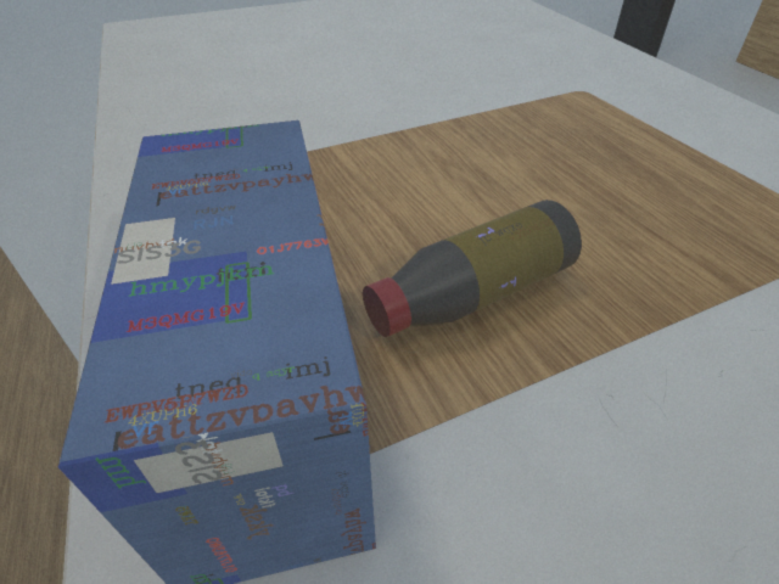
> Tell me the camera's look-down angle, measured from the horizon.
43 deg.
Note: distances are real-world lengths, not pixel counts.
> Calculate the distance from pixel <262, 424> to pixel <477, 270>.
16.9 centimeters.
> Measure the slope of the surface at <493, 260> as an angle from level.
41 deg.
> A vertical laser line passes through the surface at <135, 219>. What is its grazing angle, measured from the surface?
90 deg.
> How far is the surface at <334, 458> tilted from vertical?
0 deg.
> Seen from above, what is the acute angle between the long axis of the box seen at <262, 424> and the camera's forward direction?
13 deg.
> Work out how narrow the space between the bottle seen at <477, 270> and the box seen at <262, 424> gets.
1.9 centimeters.
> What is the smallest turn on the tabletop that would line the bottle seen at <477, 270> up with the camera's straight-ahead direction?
59 deg.
